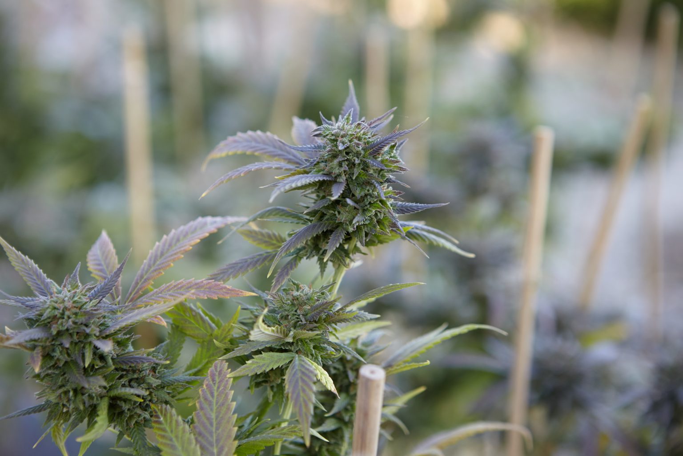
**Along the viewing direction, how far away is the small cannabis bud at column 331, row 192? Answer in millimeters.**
about 411 millimeters

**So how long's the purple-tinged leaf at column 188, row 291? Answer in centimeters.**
about 7.2 centimeters

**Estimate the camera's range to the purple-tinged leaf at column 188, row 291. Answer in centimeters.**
about 40.6 centimeters

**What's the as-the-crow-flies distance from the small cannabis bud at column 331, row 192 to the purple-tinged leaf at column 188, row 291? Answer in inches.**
about 4.0 inches

